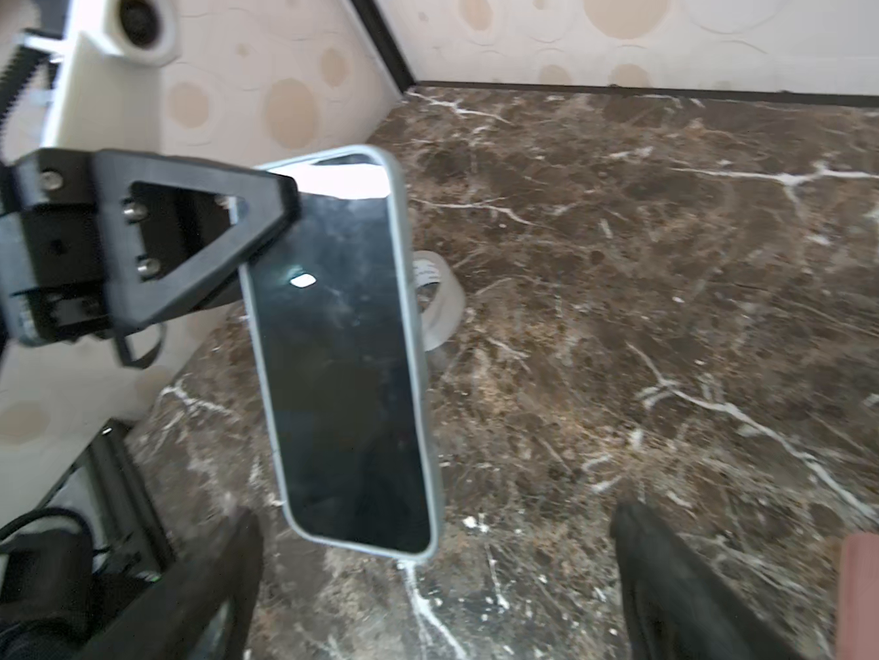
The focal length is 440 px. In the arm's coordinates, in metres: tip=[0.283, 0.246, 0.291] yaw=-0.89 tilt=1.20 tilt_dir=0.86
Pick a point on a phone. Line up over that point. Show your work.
Phone: pixel (327, 286)
Going straight down, the gripper lands at: (617, 629)
Error right in the picture ≈ -0.049 m
Error up in the picture ≈ 0.082 m
Picture right, in the arm's axes = (cos(yaw), sin(yaw)) = (cos(-0.89), sin(-0.89)) = (0.629, -0.777)
Picture up, in the arm's axes = (-sin(yaw), cos(yaw)) = (0.777, 0.629)
Move = error right * picture right + error up * picture up = -0.049 * (0.629, -0.777) + 0.082 * (0.777, 0.629) = (0.033, 0.090) m
Goal = tip + move = (0.283, 0.246) + (0.033, 0.090) = (0.316, 0.336) m
Distance to move = sqrt(0.033^2 + 0.090^2) = 0.096 m
Lined up to begin with (within 0.02 m)? 0.096 >= 0.02, so no
